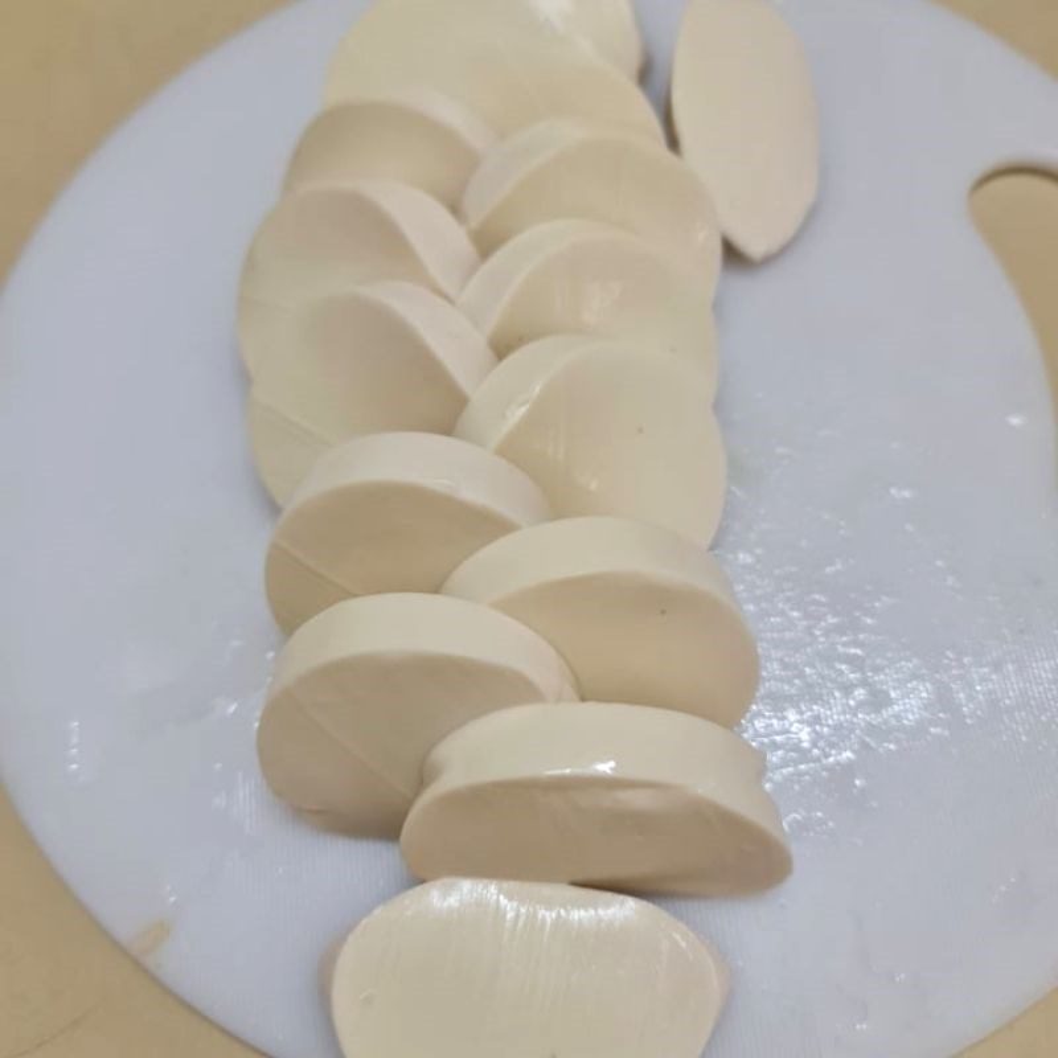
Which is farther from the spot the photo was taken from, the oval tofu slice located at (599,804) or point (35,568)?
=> point (35,568)
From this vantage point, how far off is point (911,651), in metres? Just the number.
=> 0.440
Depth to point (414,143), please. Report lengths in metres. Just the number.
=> 0.459
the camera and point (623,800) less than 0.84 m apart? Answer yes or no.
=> Yes.
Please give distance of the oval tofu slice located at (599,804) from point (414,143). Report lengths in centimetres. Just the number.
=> 15.0
